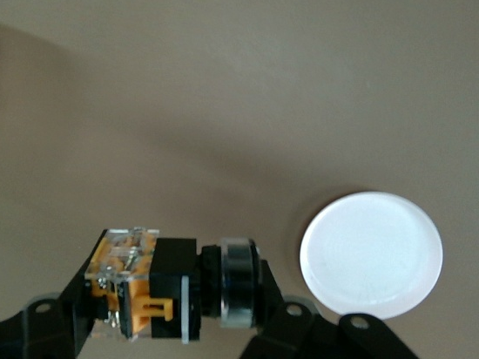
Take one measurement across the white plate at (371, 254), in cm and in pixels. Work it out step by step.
Physical span ≈ 18.6 cm
Opposite edges: (301, 245), (442, 263)
Span in pixels = √((442 − 301)² + (263 − 245)²) = 142 px
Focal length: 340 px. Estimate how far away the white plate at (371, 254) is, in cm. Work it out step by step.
Depth = focal length × physical span / span in pixels = 340 × 18.6 / 142 = 44.5 cm
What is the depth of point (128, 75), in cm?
47.8
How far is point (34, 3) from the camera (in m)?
0.480
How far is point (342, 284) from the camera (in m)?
0.482
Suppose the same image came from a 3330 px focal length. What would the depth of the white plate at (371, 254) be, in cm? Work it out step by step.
Depth = focal length × physical span / span in pixels = 3330 × 18.6 / 142 = 436.2 cm
